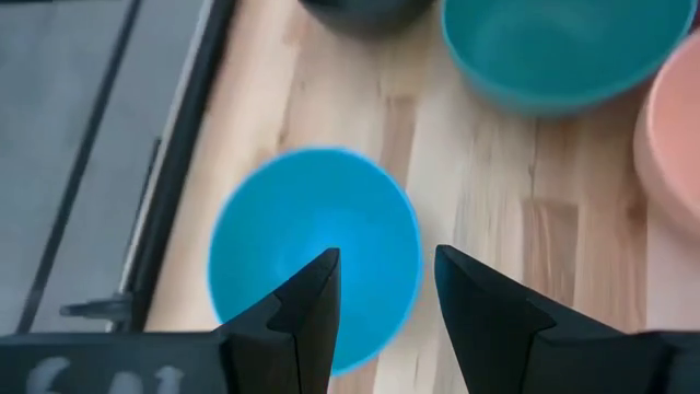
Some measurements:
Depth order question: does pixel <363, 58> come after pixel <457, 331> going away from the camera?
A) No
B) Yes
B
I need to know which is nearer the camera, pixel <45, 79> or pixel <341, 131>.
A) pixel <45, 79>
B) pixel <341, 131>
B
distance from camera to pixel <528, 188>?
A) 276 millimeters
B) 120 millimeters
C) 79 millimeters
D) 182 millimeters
A
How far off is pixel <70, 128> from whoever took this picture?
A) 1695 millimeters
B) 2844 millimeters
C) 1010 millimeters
A
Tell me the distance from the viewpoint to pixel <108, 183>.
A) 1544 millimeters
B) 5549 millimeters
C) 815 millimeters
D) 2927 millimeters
A
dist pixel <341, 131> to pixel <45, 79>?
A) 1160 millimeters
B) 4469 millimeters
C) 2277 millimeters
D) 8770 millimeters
C
